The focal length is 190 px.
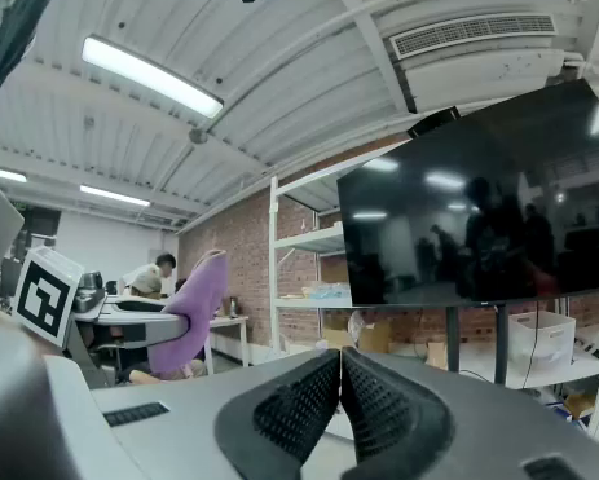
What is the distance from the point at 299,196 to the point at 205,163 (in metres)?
2.166

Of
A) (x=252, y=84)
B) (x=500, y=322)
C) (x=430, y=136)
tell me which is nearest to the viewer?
(x=500, y=322)

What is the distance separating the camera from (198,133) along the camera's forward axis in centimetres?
178.1

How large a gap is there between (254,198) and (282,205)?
2.461 ft

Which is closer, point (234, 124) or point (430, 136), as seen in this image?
point (430, 136)

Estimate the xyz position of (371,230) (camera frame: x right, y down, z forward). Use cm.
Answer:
(33.8, -4.5, 87.1)

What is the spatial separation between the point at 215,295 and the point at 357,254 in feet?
2.607

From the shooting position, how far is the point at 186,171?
308.9 centimetres

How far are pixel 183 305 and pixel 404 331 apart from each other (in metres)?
1.508

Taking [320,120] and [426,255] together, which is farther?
[320,120]

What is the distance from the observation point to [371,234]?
869mm

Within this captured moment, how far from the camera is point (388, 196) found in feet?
2.641

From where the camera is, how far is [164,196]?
3.784m

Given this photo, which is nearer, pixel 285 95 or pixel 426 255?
pixel 426 255

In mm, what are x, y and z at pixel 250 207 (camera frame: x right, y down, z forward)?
(-783, -509, 3105)

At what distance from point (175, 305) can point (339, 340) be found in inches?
40.22

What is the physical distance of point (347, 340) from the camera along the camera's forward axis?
3.196 ft

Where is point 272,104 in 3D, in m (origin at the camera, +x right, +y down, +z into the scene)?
(-0.340, -1.448, 1.894)

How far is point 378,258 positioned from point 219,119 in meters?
2.354

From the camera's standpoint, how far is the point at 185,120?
2.052 m

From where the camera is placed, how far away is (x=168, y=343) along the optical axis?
190 mm

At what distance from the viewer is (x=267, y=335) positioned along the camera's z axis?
7.820 feet

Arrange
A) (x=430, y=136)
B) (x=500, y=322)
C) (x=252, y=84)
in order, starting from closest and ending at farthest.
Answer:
(x=500, y=322) < (x=430, y=136) < (x=252, y=84)
